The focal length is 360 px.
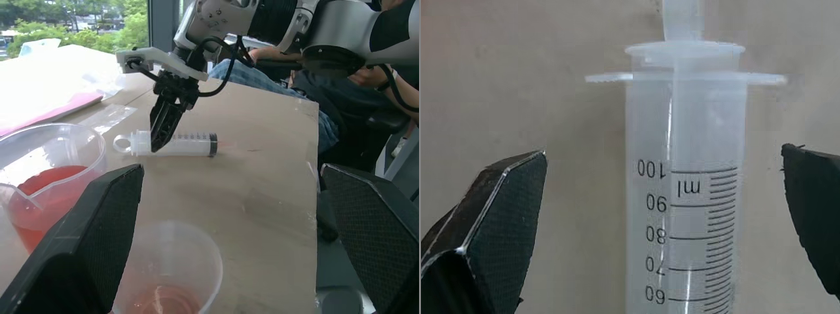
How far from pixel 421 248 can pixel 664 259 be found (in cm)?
7.4

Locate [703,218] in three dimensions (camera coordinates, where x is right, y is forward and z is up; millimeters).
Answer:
(23, 113, -19)

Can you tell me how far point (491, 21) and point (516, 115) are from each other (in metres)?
0.04

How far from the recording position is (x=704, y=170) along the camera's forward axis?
109 mm

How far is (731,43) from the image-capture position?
0.12 m

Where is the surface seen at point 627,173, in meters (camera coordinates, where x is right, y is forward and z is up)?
(-0.001, 0.118, -0.005)

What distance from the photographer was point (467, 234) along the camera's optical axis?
6.3 cm

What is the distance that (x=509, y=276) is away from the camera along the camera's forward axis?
2.96 inches

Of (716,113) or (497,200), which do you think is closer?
(497,200)

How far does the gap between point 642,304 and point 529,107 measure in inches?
3.25

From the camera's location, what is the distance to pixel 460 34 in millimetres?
138

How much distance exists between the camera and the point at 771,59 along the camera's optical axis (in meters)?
0.13

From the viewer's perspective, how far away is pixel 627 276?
132 mm

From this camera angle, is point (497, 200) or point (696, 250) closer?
point (497, 200)

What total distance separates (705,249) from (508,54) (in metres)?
0.10

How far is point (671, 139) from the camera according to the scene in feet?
0.36

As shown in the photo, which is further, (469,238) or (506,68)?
(506,68)

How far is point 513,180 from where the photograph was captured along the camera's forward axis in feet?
0.26

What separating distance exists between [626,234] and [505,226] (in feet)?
0.21

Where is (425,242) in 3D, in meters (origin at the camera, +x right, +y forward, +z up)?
(-0.036, 0.062, -0.015)

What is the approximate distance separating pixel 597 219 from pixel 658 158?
3.7cm
